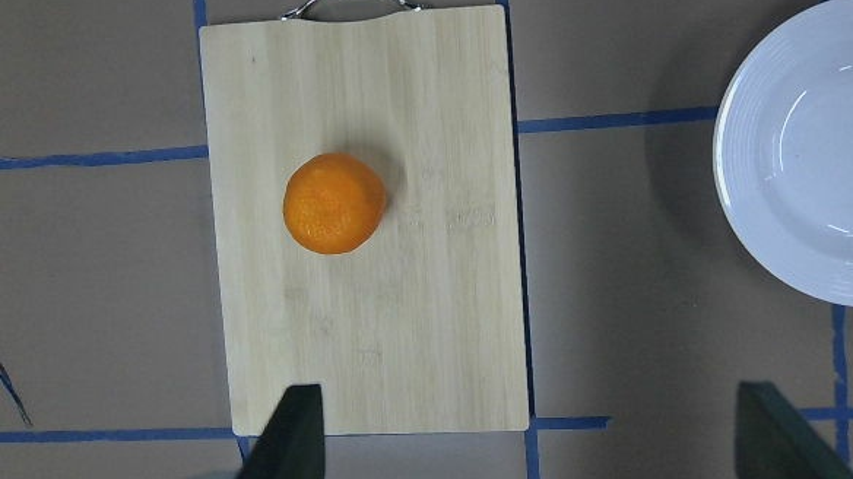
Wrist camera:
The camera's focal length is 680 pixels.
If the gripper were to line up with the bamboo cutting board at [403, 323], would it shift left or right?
left
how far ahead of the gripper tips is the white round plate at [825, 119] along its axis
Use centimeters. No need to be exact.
35
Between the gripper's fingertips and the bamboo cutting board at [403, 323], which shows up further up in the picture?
The bamboo cutting board at [403, 323].
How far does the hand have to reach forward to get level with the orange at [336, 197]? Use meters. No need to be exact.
0.31
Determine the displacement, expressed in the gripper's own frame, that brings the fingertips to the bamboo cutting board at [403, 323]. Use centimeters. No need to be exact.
7 to the left, 12 down, 37 forward
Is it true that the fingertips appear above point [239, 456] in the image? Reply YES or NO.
YES.
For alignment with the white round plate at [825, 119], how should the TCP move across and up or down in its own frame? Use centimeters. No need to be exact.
25 to the right, 5 up
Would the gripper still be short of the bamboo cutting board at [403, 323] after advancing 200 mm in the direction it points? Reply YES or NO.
YES.
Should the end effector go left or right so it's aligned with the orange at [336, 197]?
left
